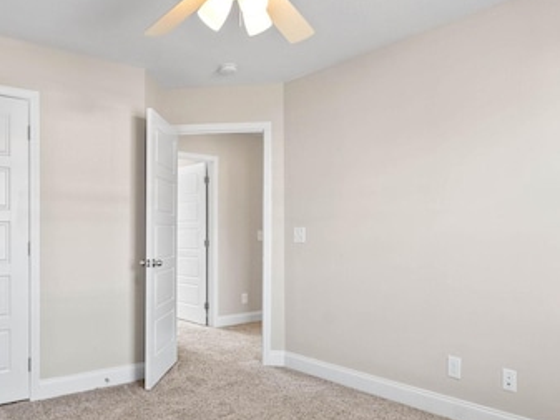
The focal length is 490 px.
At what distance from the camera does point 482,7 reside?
2.99 m

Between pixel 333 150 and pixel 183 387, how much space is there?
212 centimetres

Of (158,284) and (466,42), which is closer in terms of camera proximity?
(466,42)

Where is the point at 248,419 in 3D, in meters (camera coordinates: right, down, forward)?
(-0.20, 1.28, 2.93)

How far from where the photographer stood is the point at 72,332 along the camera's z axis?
11.1ft

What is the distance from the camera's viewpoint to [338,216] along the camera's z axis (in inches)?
151

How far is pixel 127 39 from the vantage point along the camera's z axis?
3.27 m

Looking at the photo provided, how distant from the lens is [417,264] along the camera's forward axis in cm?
332

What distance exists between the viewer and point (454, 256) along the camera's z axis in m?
3.13

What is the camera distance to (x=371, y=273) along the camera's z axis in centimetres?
359

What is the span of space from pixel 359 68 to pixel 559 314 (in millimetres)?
2082

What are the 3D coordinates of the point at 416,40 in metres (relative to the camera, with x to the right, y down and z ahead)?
(0.87, -1.09, 3.38)

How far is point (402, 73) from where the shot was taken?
3.45 m

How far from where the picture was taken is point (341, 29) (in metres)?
3.21

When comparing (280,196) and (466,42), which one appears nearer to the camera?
(466,42)

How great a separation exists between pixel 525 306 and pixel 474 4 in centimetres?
170

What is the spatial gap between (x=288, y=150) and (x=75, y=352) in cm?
233

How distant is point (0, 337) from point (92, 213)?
1.05 meters

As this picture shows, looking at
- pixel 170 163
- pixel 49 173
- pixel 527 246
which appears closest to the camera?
pixel 527 246

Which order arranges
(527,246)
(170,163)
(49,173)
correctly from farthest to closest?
1. (170,163)
2. (49,173)
3. (527,246)

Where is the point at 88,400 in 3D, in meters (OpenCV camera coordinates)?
(-1.30, 1.30, 3.17)

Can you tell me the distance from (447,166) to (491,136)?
12.0 inches

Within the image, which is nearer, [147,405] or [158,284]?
[147,405]
